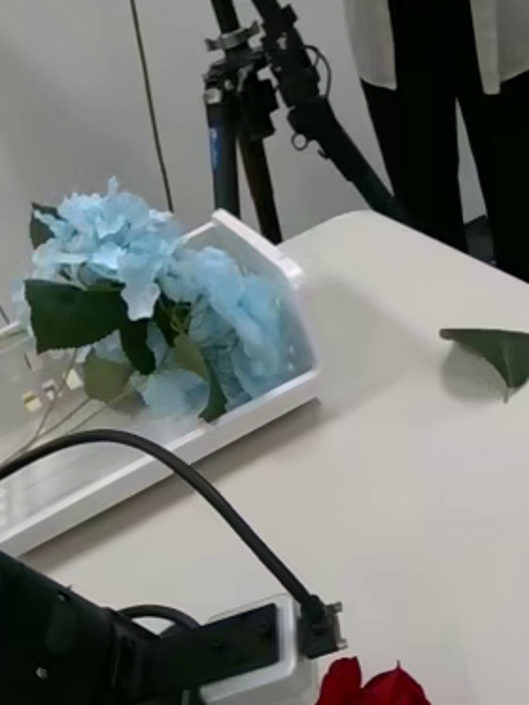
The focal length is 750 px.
Between point <276, 600> and the tripod at pixel <248, 76>, the distance is 97.9 cm.
In the real scene, point <352, 524> and point <492, 649> are separated by 14.7 cm, point to point.
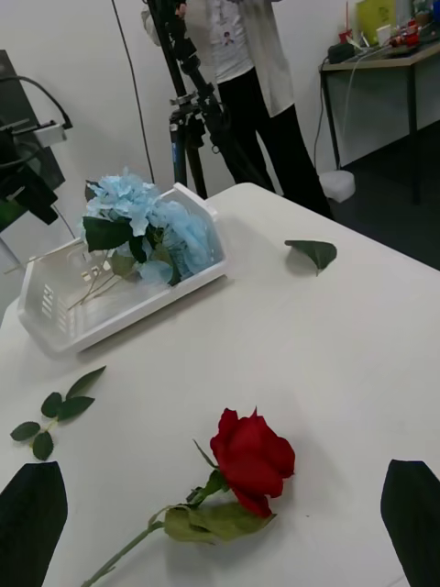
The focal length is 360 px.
Between the tripod at pixel <187, 101> and point <357, 100>, the distance is 177.1 cm.
In the real scene, the red flower at pixel <254, 456> and point <384, 185> are separated by 231.9 cm, point to point.
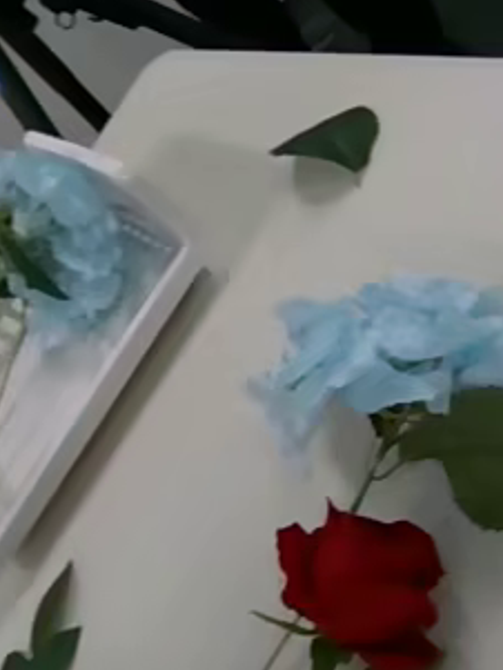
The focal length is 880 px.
Between point <461, 575> and the blue flower at pixel <54, 225>, the distance is 45.3 cm.
In the real scene, point <303, 134> and point <7, 170> are separated by 25.9 cm, point to point.
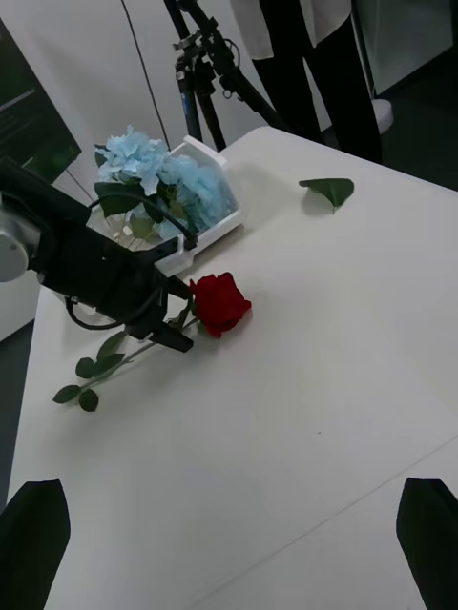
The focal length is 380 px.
Between the bloom at pixel <219, 303> and point <112, 588>, the distance is 32.3 cm.
In the real scene, point <74, 108> and the blue flowers at pixel <157, 176> are separated by 174.0 cm, point to point.
